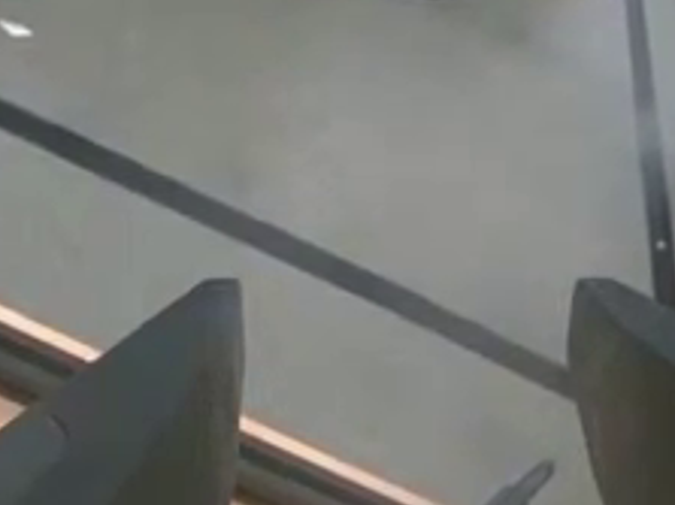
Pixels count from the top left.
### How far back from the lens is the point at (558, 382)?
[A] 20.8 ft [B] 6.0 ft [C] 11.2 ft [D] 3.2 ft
[B] 6.0 ft

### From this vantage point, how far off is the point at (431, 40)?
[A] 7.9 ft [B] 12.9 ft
[A] 7.9 ft

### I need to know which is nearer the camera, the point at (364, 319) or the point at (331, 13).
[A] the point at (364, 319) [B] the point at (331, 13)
[A] the point at (364, 319)

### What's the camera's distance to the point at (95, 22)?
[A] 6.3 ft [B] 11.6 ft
[A] 6.3 ft

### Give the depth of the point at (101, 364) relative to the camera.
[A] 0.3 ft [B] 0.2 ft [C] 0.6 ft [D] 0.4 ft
[A] 0.3 ft

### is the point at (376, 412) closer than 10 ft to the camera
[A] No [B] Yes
[B] Yes

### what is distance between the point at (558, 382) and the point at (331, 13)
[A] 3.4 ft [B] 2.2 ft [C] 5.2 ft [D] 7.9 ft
[A] 3.4 ft

